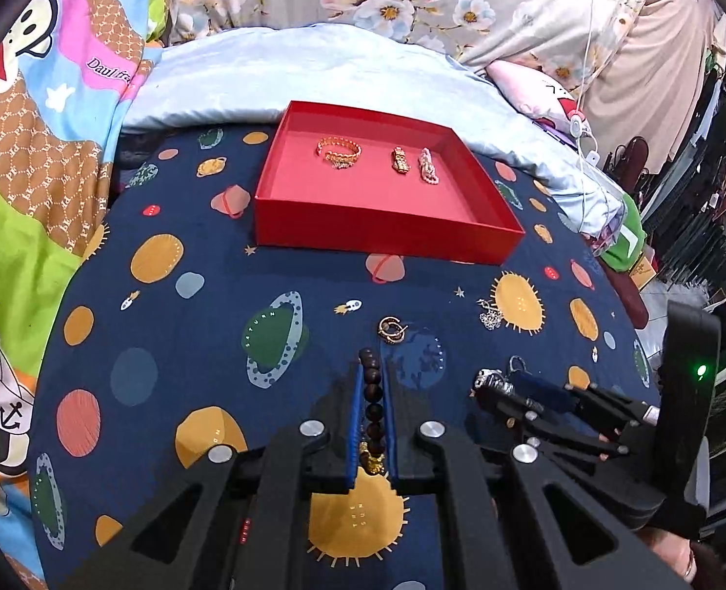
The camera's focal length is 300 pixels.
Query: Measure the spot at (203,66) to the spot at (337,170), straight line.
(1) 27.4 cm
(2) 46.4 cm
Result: (2)
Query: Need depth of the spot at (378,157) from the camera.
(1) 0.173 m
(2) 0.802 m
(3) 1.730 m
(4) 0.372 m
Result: (4)
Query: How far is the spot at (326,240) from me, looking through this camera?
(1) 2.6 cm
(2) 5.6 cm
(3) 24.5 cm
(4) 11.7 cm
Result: (3)
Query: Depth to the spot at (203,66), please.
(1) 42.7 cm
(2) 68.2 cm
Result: (1)
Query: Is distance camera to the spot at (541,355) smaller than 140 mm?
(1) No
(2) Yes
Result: (1)
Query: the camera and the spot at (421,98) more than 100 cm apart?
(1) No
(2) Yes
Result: (1)
